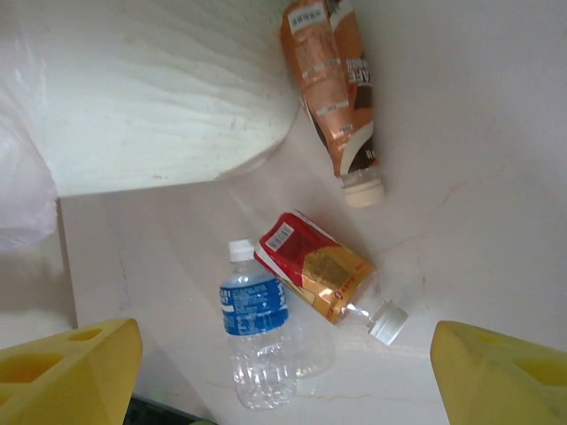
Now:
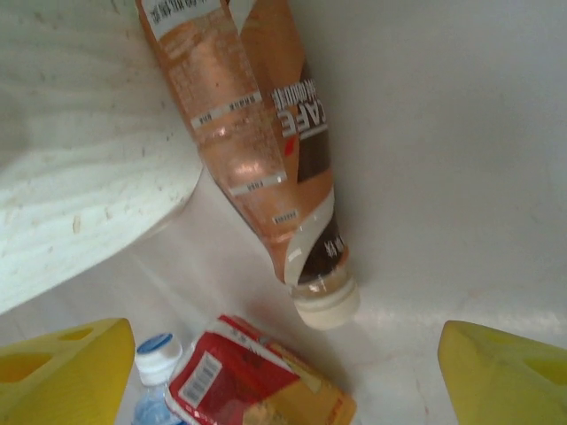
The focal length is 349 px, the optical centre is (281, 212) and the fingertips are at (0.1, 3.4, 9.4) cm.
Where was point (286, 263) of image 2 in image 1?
[342, 161]
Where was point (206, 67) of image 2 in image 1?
[315, 46]
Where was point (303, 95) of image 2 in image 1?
[361, 65]
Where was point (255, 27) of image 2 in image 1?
[341, 29]
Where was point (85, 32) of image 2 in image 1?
[258, 28]
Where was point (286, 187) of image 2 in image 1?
[348, 110]
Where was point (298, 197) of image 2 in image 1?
[353, 117]
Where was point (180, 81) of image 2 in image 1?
[300, 53]
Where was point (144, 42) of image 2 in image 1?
[279, 40]
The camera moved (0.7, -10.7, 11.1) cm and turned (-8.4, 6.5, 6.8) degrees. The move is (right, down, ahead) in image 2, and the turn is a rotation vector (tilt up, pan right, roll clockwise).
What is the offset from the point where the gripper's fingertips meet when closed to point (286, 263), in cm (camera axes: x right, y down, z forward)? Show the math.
Match in image 1: (342, 161)
Lens distortion: small
Without the rotation = (342, 161) rotated by (8.4, -6.5, -6.8) degrees = (294, 104)
Disparity in y = 104 - 263 = -159 px
Pixels from centre = 104 - 212 = -108 px
Depth = (focal length * move down - pixels from centre * move ahead) / disparity = (349 * (-10.7) - (-108) * 11.1) / (-159) = (-3734.3 - (-1198.8)) / (-159) = -2535.5 / (-159) = 15.9 cm
Right of the camera = (x - centre x) * depth / focal length = (286 - 281) * 15.9 / 349 = 0.2 cm
Down from the camera = (y - centre y) * depth / focal length = (263 - 212) * 15.9 / 349 = 2.3 cm
Offset = (right, down, depth) - fingertips = (0.2, 2.3, 15.9) - (0.1, 3.4, 9.4) = (0.1, -1.1, 6.5) cm
Would closing now pinch that exact spot? no
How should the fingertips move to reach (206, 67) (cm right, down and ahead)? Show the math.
Match in image 1: (315, 46)
Lens distortion: small
Without the rotation = (315, 46) rotated by (8.4, -6.5, -6.8) degrees = (252, -22)
Disparity in y = -22 - 67 = -89 px
Pixels from centre = -22 - 212 = -234 px
Depth = (focal length * move down - pixels from centre * move ahead) / disparity = (349 * (-10.7) - (-234) * 11.1) / (-89) = (-3734.3 - (-2597.4)) / (-89) = -1136.9 / (-89) = 12.8 cm
Right of the camera = (x - centre x) * depth / focal length = (206 - 281) * 12.8 / 349 = -2.8 cm
Down from the camera = (y - centre y) * depth / focal length = (67 - 212) * 12.8 / 349 = -5.3 cm
Offset = (right, down, depth) - fingertips = (-2.8, -5.3, 12.8) - (0.1, 3.4, 9.4) = (-2.9, -8.7, 3.4) cm
Would closing now pinch that exact spot? no
